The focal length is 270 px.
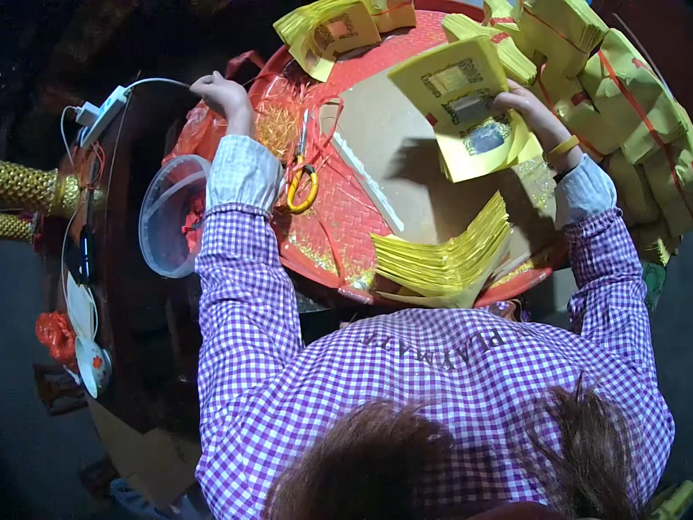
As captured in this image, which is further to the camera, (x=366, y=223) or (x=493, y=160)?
(x=366, y=223)

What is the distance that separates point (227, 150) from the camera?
0.313 meters

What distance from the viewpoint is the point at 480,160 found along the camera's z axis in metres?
0.296

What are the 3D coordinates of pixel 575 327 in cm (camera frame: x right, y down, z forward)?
(30.5, 9.2, 25.1)

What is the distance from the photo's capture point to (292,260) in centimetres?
42.5

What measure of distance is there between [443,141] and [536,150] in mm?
128

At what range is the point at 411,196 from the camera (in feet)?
1.389

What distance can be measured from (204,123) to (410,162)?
40.9 centimetres

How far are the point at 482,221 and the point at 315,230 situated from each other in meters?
0.287

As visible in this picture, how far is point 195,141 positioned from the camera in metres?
0.434

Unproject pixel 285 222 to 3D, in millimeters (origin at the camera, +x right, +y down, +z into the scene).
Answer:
(-110, -67, 469)

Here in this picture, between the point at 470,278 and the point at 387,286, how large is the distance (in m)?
0.172

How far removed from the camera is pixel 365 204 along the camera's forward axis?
1.491 feet

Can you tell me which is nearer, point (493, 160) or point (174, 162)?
point (493, 160)

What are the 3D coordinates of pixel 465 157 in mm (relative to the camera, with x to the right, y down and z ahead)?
(154, -135, 307)

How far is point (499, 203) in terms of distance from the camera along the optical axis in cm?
27.3

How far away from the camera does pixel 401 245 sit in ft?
0.983

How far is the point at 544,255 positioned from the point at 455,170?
0.751 ft

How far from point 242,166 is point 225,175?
0.026 m

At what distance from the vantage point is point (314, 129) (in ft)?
1.572

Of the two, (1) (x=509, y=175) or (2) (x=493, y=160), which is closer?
(2) (x=493, y=160)
